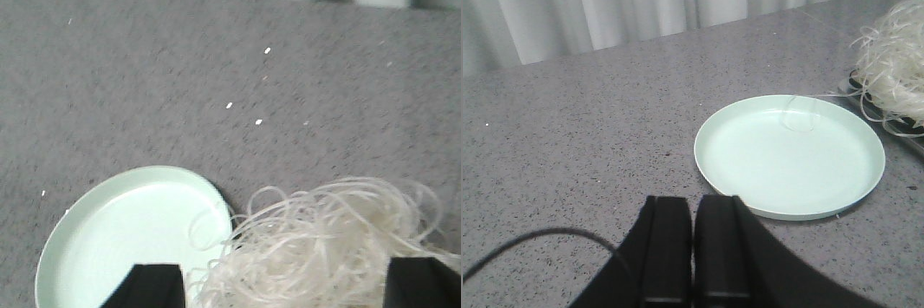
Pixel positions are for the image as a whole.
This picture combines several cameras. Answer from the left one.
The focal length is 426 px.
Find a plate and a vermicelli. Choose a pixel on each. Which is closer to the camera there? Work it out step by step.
Plate: pixel (122, 239), depth ≈ 41.6 cm
Vermicelli: pixel (303, 281), depth ≈ 26.2 cm
Depths: 26.2 < 41.6
Answer: vermicelli
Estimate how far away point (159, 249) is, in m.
0.401
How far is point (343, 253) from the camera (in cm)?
26.3
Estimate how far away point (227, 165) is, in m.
0.442
